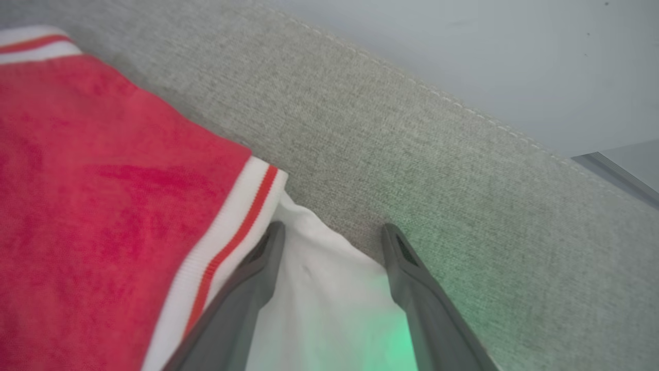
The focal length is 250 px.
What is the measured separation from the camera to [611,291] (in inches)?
4.76

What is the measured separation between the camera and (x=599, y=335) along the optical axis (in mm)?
118

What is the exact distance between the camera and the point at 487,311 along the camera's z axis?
108mm

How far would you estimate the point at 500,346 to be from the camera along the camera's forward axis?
11.0 centimetres

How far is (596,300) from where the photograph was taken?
0.118 meters
